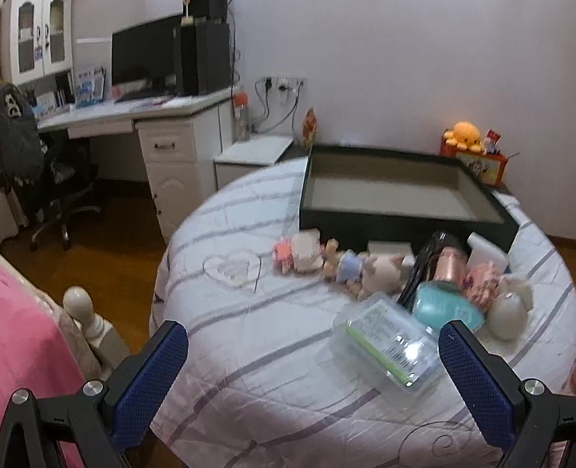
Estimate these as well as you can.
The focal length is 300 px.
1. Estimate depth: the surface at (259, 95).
It's roughly 151.8 centimeters from the lens.
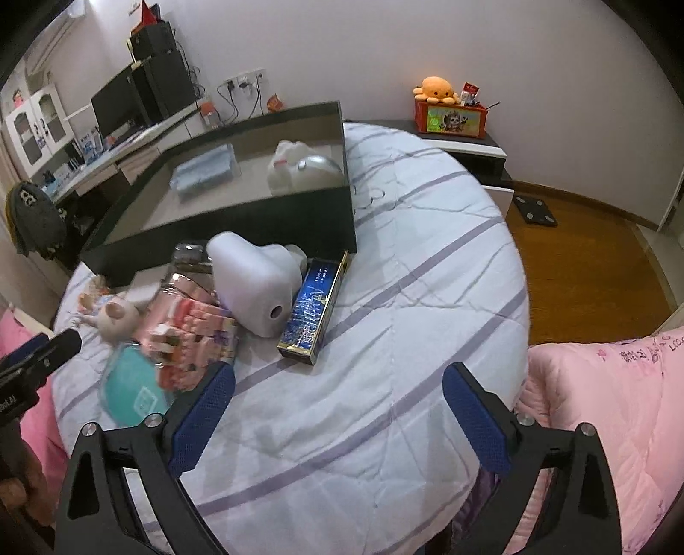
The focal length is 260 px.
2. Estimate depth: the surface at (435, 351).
It's roughly 13.6 centimeters from the lens.
